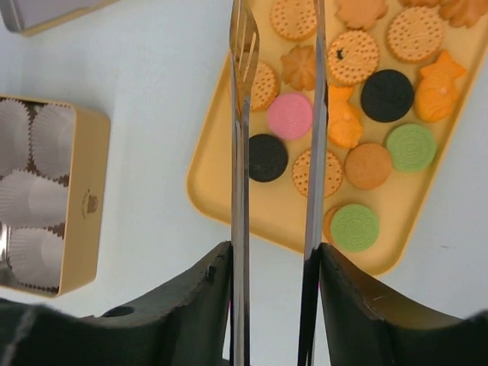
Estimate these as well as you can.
1. For moving the yellow tray at pixel <219, 187> to the pink cookie, state the direction in the image: up or down.
A) up B) down
A
2. Tell me if the fingertips are on the left or right side of the pink cookie as seen in the image.
A) right B) left
B
3. Does the gripper move toward the yellow tray at pixel <219, 187> when it travels right?
A) Yes B) No
B
4. If we drive the gripper forward 10 centimeters, do the fingertips go past the point where they'd be even with the yellow tray at pixel <219, 187>?
A) No B) Yes
A
